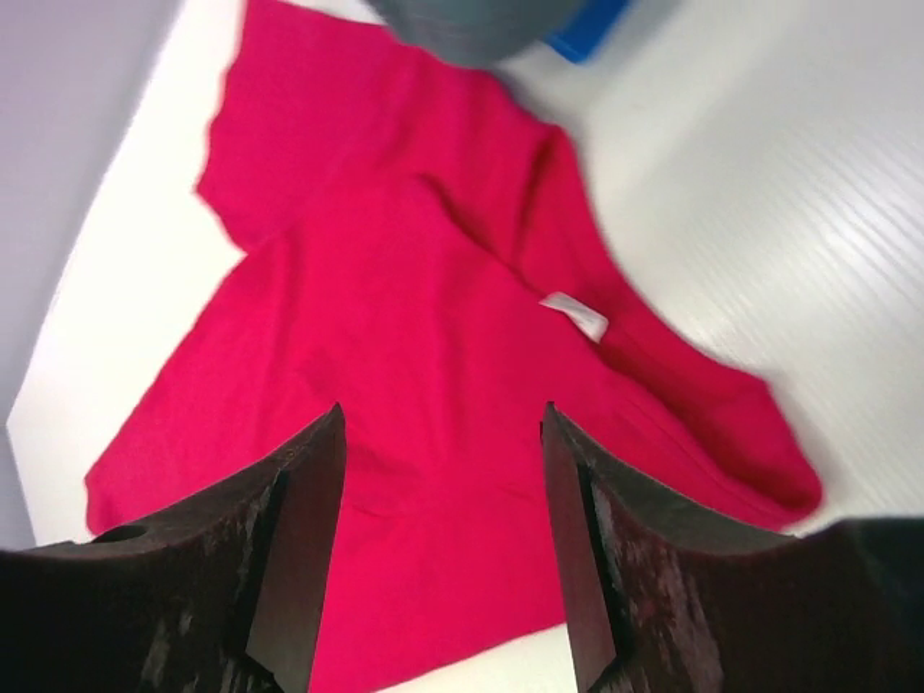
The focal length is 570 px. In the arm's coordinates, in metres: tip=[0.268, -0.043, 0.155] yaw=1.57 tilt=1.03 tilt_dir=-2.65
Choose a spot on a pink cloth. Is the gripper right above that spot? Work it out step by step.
Pink cloth: pixel (406, 212)
Where the gripper would land: (641, 387)
Gap right in the image ≈ -0.142 m
Gap up in the image ≈ 0.100 m
Image right, in the arm's axes = (cos(yaw), sin(yaw)) = (cos(1.57), sin(1.57)) = (0.001, 1.000)
Image up, in the arm's axes = (-sin(yaw), cos(yaw)) = (-1.000, 0.001)
Move = gap right × image right + gap up × image up = -0.142 × (0.001, 1.000) + 0.100 × (-1.000, 0.001) = (-0.100, -0.142) m
Goal = tip + move = (0.268, -0.043) + (-0.100, -0.142) = (0.168, -0.185) m
Length of the move = √((-0.100)² + (-0.142)²) = 0.174 m
Lined up (within 0.02 m)? 0.174 ≥ 0.02, so no
